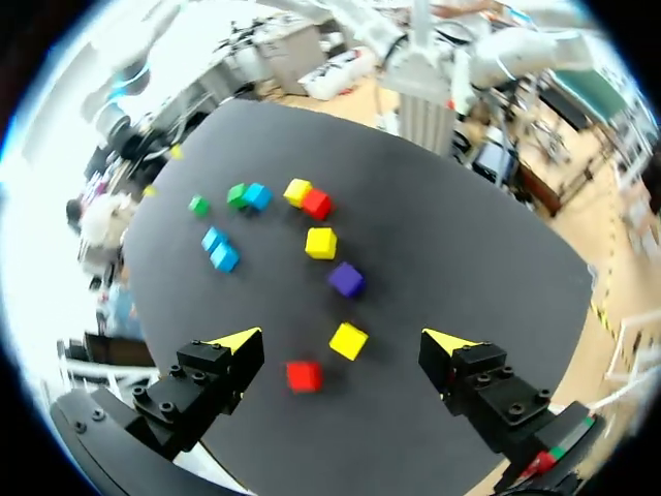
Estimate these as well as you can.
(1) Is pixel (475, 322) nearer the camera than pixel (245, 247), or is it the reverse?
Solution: pixel (475, 322)
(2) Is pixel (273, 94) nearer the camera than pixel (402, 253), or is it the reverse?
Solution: pixel (402, 253)
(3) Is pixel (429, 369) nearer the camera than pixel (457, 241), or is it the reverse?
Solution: pixel (429, 369)
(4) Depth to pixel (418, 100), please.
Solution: ~48.8 centimeters
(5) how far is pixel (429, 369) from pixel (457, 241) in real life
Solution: ~21.2 centimeters
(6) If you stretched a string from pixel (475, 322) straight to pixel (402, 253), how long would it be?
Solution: ~13.2 centimeters
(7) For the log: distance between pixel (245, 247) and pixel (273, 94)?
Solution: ~251.1 centimeters
